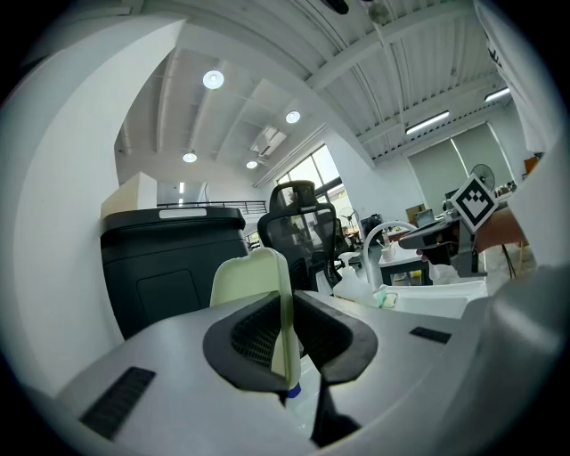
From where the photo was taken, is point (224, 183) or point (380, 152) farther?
point (224, 183)

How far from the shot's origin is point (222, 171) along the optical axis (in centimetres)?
606.5

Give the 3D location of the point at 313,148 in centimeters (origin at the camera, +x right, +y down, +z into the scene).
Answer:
(125.2, -359.3, 555.3)

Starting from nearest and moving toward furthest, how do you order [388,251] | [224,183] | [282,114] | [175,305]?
[175,305] → [388,251] → [282,114] → [224,183]

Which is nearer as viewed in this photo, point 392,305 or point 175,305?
point 175,305

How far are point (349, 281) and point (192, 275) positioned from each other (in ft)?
1.439

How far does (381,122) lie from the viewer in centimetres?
212.5

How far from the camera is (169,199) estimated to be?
4607 mm

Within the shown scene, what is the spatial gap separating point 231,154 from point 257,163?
1.457 metres

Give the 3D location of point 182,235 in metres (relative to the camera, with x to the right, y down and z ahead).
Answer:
(-0.307, 0.025, 0.344)

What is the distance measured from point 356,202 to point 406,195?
5.676 ft

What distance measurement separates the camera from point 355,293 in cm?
29.3

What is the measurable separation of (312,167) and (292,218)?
241.77 inches

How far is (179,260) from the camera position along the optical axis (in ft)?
1.058

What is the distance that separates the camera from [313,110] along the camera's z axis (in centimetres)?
144.3

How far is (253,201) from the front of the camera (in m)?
6.771

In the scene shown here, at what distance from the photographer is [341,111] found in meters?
1.761

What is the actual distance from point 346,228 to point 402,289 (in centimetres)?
474.1

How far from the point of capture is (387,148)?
10.920ft

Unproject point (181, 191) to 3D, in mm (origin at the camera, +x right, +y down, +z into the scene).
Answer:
(-4542, -1549, 4942)

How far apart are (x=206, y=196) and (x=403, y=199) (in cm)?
771.7

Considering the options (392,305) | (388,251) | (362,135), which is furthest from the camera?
(362,135)
